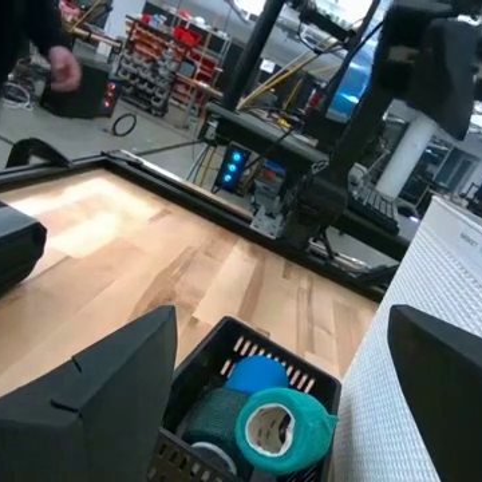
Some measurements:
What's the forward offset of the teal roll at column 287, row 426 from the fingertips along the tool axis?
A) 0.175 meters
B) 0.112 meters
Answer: B) 0.112 meters
